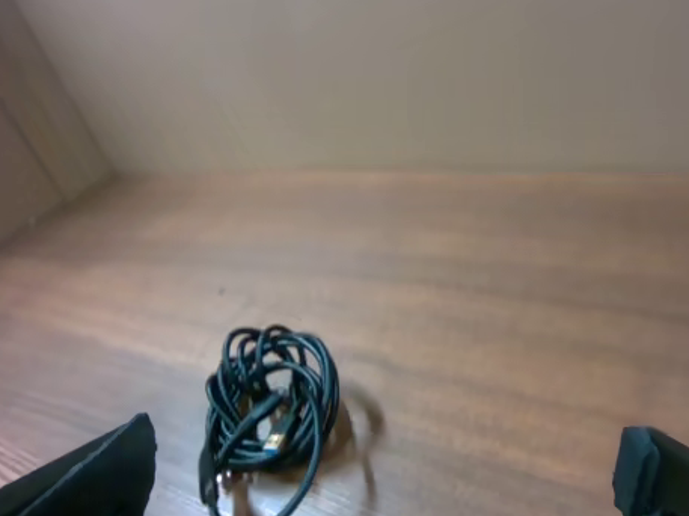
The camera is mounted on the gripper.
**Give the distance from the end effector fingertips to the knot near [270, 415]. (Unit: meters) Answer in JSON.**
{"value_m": 0.294}

